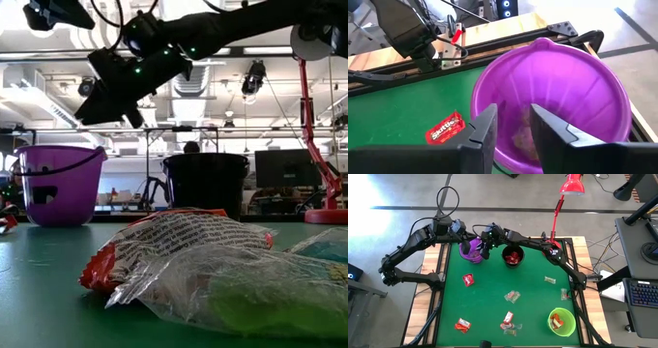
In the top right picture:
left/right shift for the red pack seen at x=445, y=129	left 12.1 cm
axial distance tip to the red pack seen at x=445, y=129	16.0 cm
